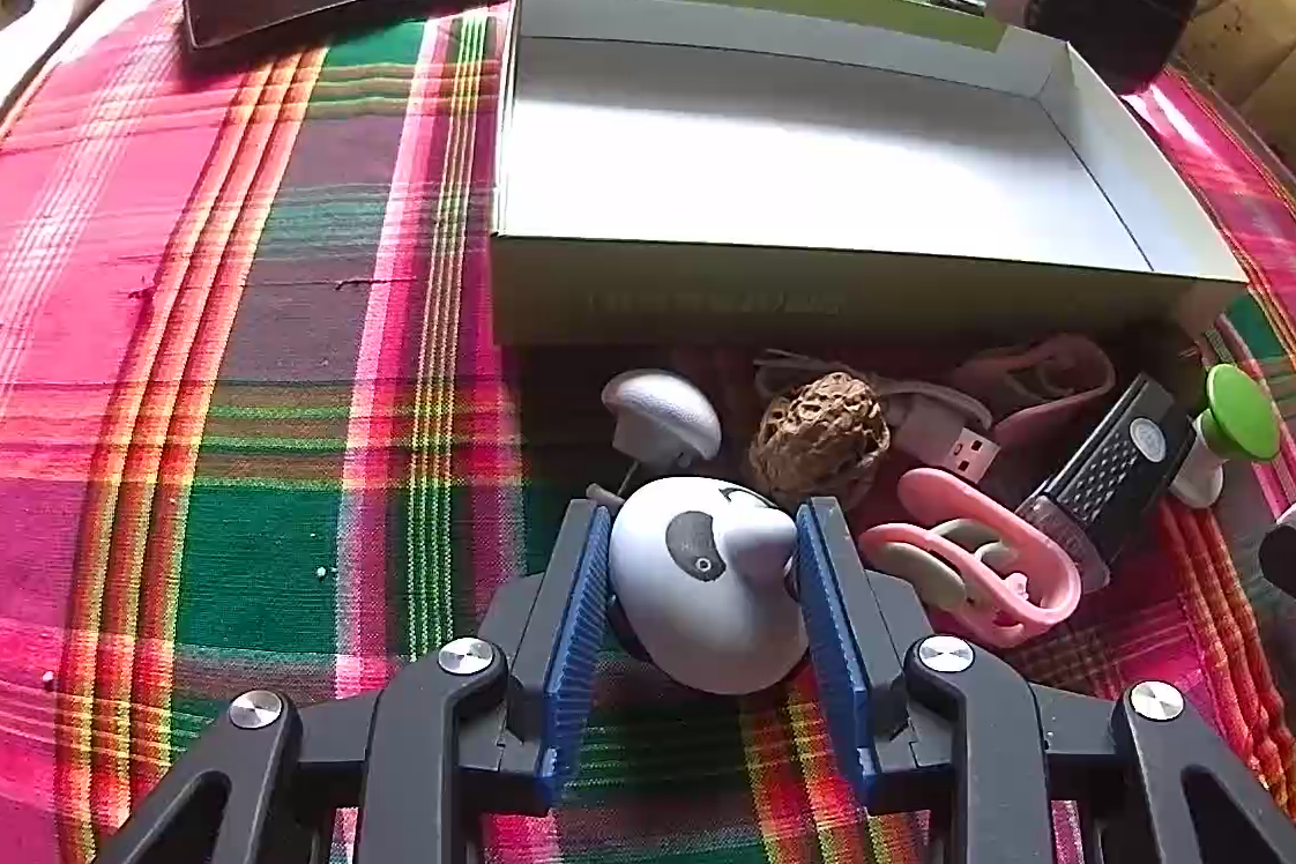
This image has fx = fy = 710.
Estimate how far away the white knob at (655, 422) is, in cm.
13.8
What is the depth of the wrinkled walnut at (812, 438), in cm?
14.4
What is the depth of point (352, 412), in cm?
14.3
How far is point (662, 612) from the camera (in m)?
0.110
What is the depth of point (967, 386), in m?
0.169
